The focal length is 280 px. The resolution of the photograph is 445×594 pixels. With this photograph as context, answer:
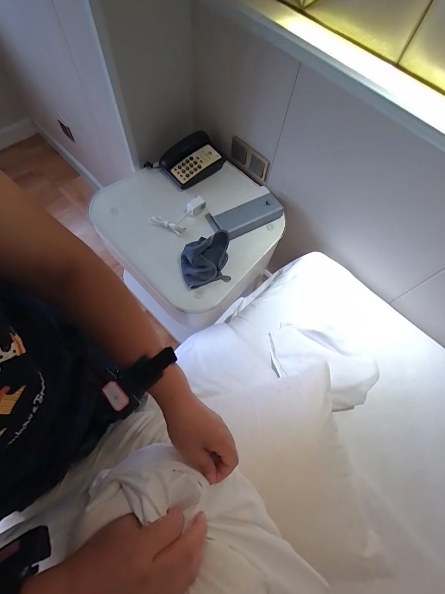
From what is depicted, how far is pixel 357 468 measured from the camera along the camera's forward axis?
718 millimetres

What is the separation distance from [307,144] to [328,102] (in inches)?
5.99

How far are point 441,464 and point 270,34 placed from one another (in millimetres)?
1200

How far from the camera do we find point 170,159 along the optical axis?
101.9 centimetres

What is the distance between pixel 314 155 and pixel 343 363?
66.6cm

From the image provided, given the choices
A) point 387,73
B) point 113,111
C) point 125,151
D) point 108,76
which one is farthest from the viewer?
point 125,151

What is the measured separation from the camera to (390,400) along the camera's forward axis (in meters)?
0.801

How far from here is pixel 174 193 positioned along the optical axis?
1.020 meters

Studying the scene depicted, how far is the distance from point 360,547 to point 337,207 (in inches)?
37.48

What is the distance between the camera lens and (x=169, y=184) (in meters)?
1.032

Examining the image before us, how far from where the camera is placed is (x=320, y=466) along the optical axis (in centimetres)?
56.1

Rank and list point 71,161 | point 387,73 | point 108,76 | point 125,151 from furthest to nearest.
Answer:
1. point 71,161
2. point 125,151
3. point 108,76
4. point 387,73

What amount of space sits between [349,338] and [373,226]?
1.399 feet

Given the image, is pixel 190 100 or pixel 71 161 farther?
pixel 71 161

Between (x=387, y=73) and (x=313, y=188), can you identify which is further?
(x=313, y=188)

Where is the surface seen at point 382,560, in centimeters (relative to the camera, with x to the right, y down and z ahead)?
(31.7, 52.2, 55.5)

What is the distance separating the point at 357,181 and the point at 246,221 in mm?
394

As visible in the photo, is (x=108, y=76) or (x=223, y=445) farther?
(x=108, y=76)

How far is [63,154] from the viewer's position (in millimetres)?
1814

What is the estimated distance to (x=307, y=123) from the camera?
85.2cm

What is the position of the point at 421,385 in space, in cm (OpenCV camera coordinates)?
(58.3, 26.0, 82.0)

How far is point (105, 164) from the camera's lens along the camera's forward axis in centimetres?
132.3

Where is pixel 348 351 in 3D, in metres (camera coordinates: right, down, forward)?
(0.354, 0.152, 0.784)
